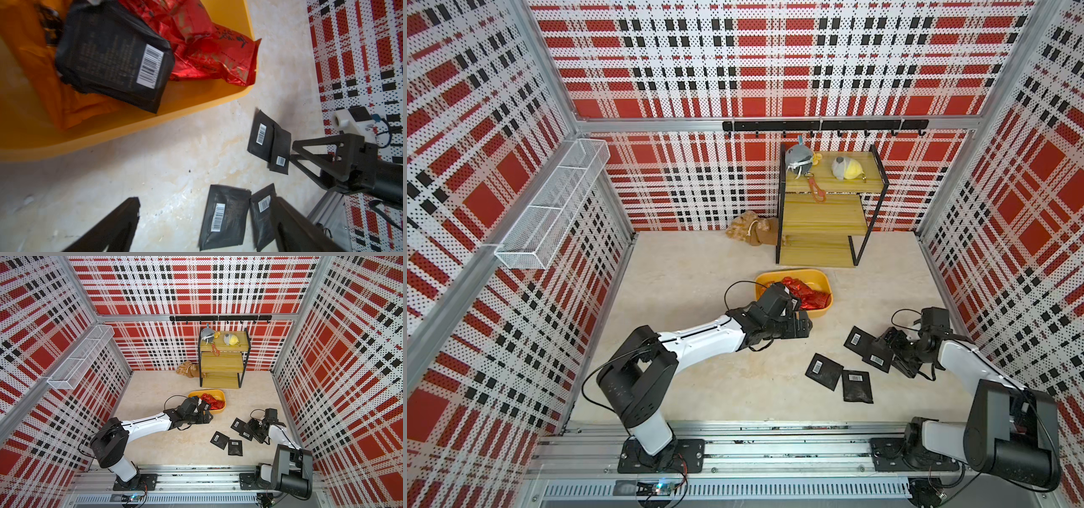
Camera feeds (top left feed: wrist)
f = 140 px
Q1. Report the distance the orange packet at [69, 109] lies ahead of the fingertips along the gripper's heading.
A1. 4.6cm from the fingertips.

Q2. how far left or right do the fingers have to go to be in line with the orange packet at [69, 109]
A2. 10.9cm to the left or so.

